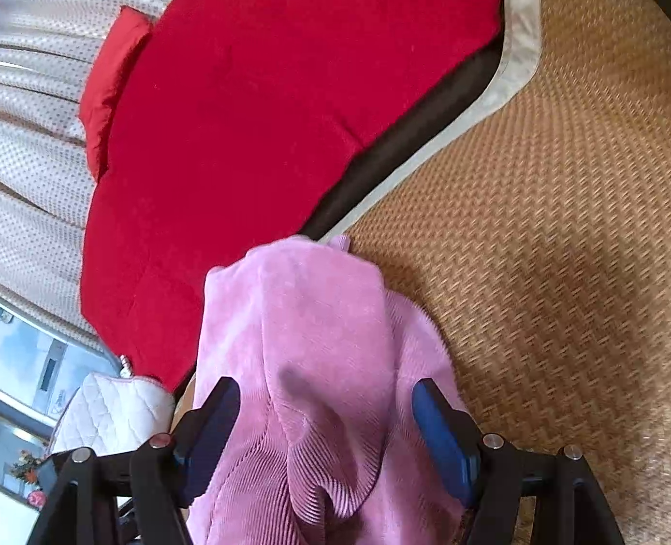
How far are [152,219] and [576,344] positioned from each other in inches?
26.71

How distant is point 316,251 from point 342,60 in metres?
0.302

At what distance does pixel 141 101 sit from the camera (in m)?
0.439

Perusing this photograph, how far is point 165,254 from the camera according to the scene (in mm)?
557

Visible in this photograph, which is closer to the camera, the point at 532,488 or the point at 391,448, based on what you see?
the point at 532,488

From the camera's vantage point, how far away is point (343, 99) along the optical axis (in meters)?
0.344

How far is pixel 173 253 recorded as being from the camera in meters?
0.547

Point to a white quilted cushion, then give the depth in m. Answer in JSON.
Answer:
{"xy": [110, 415], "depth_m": 0.727}

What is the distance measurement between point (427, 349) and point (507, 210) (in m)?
0.111

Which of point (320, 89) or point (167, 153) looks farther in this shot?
point (167, 153)

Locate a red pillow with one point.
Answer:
[110,81]

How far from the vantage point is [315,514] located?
3.41 inches

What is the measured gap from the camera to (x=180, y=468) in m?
0.060

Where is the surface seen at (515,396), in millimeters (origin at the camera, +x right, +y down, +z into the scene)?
(90, 59, 118)

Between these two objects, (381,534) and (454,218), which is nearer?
(381,534)

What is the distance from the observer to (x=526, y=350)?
126 mm

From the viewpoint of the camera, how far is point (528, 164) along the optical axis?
176 mm

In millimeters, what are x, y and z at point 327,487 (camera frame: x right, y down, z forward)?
(-2, 83, 94)

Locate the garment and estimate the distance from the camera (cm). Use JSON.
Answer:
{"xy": [318, 347], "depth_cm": 15.2}

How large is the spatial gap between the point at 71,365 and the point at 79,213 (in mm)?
849
